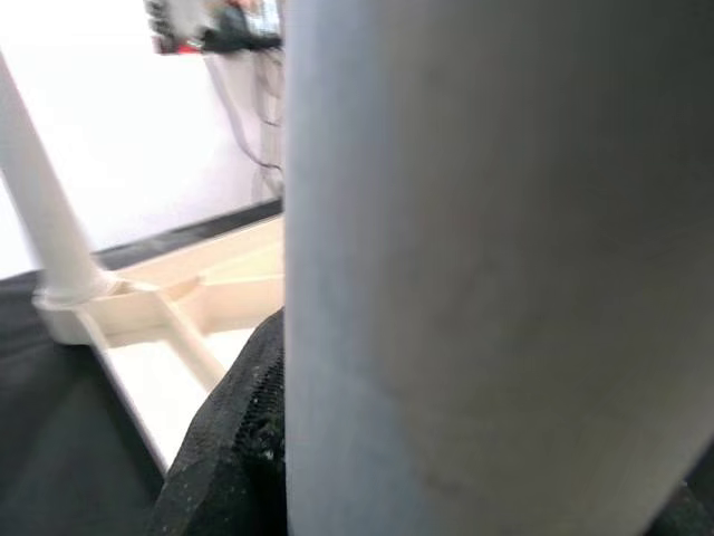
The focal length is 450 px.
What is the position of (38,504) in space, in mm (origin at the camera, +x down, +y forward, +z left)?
(110, 209, 148)

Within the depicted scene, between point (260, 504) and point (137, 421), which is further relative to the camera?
point (137, 421)

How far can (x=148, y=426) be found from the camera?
231 millimetres

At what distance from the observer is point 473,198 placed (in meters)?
0.043

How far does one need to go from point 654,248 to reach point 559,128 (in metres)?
0.015

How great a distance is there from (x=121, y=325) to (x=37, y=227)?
114 millimetres

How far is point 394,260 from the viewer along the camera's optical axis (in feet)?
0.155

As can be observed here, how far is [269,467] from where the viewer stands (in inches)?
2.43

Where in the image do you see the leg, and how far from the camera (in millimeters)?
[491, 280], 45 millimeters

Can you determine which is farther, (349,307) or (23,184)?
(23,184)

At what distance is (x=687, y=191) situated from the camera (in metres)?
0.041

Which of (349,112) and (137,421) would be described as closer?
(349,112)

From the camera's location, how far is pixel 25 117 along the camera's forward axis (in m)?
0.314

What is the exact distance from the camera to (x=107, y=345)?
282mm

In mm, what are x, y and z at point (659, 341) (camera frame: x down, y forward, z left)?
(8, 48, -32)

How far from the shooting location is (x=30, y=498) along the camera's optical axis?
211 mm

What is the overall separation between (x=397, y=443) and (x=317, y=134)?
0.120 ft
